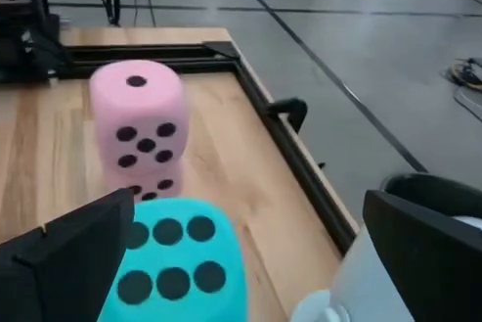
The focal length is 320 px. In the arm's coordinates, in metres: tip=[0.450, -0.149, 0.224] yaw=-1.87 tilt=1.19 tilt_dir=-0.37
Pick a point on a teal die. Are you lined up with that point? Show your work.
Teal die: at (179, 283)
Where the gripper would land if lowered vertically: (217, 294)
Offset right in the image ≈ -0.020 m
Offset up in the image ≈ 0.004 m
Image right, in the arm's axes = (cos(yaw), sin(yaw)) = (cos(-1.87), sin(-1.87)) = (-0.295, -0.956)
Image up, in the arm's axes = (-sin(yaw), cos(yaw)) = (0.956, -0.295)
Move = offset right × image right + offset up × image up = -0.020 × (-0.295, -0.956) + 0.004 × (0.956, -0.295) = (0.010, 0.018) m
Goal = tip + move = (0.450, -0.149) + (0.010, 0.018) = (0.460, -0.131) m
Length of the move = √(0.010² + 0.018²) = 0.021 m
Lined up (within 0.02 m)? 0.021 ≥ 0.02, so no
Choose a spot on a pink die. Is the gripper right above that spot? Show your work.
Pink die: at (136, 86)
Where the gripper would land if lowered vertically: (217, 294)
Offset right in the image ≈ -0.072 m
Offset up in the image ≈ 0.165 m
Image right, in the arm's axes = (cos(yaw), sin(yaw)) = (cos(-1.87), sin(-1.87)) = (-0.295, -0.956)
Image up, in the arm's axes = (-sin(yaw), cos(yaw)) = (0.956, -0.295)
Move = offset right × image right + offset up × image up = -0.072 × (-0.295, -0.956) + 0.165 × (0.956, -0.295) = (0.179, 0.020) m
Goal = tip + move = (0.450, -0.149) + (0.179, 0.020) = (0.629, -0.129) m
Length of the move = √(0.179² + 0.020²) = 0.180 m
Lined up (within 0.02 m)? 0.180 ≥ 0.02, so no
